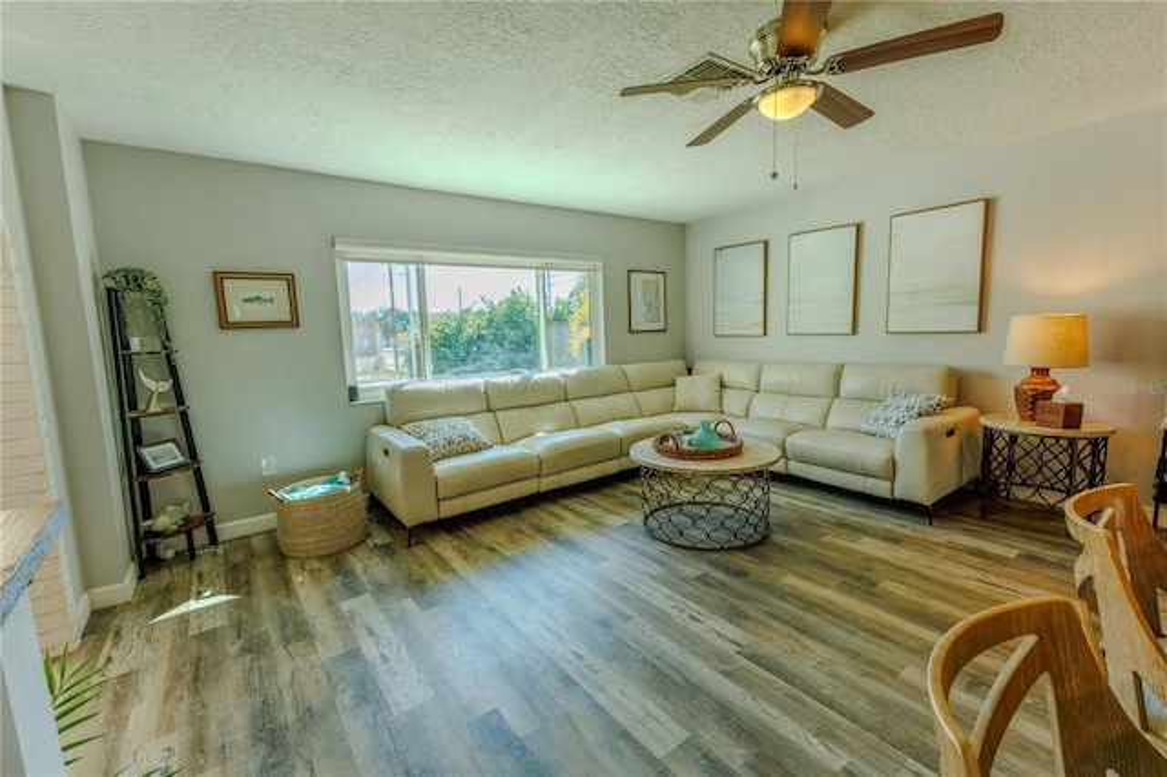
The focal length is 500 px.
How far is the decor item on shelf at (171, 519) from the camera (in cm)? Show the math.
Edges: (154, 532), (189, 501)
Real size ≈ 26.1 cm
Size in pixels = √((189 - 154)² + (532 - 501)²) = 47 px
Distance from the camera = focal length · real size / size in pixels = 500 · 26.1 / 47 = 277.7 cm
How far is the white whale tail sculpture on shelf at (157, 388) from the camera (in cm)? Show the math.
Edges: (138, 369), (165, 408)
Real size ≈ 25.7 cm
Size in pixels = √((165 - 138)² + (408 - 369)²) = 47 px
Distance from the camera = focal length · real size / size in pixels = 500 · 25.7 / 47 = 273.4 cm
